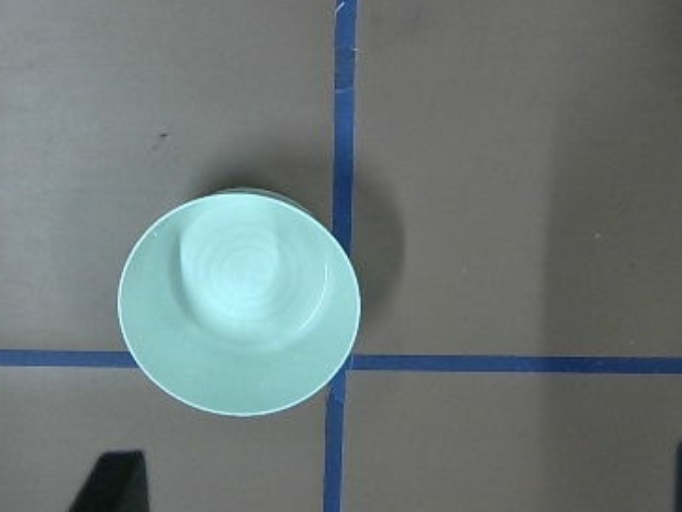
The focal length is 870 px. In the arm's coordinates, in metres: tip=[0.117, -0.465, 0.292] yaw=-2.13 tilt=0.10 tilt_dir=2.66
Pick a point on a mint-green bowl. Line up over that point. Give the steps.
Mint-green bowl: at (236, 288)
Spot straight below the gripper: (361, 148)
Gap right in the picture ≈ -0.069 m
Gap up in the picture ≈ -0.076 m
Picture right, in the arm's axes = (cos(yaw), sin(yaw)) = (cos(-2.13), sin(-2.13)) = (-0.531, -0.848)
Picture up, in the arm's axes = (-sin(yaw), cos(yaw)) = (0.848, -0.531)
Move = gap right × picture right + gap up × picture up = -0.069 × (-0.531, -0.848) + (-0.076) × (0.848, -0.531) = (-0.028, 0.099) m
Target = tip + move = (0.117, -0.465) + (-0.028, 0.099) = (0.089, -0.366) m
Length of the move = √((-0.028)² + 0.099²) = 0.103 m
Lined up before the move (within 0.02 m)? 0.103 ≥ 0.02, so no
